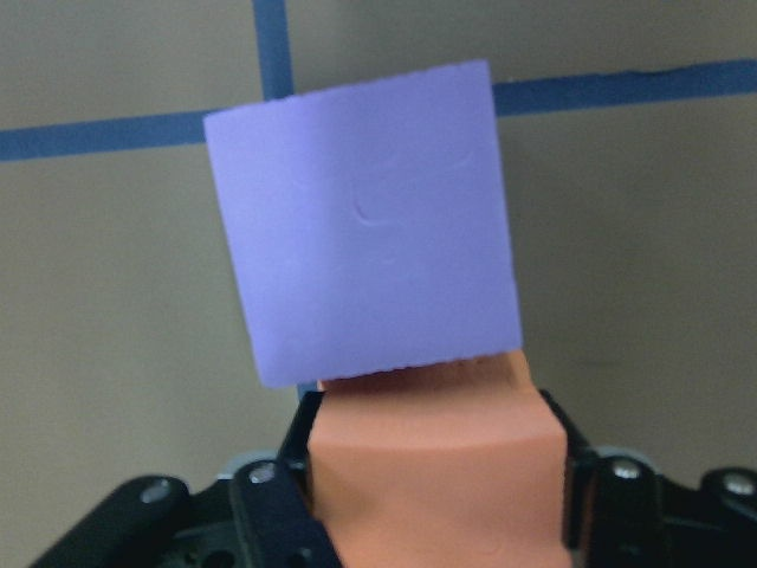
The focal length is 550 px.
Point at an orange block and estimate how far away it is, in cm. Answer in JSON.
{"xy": [438, 460], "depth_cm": 11.5}
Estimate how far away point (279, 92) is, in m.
0.171
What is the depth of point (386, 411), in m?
0.129
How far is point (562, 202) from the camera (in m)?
0.172
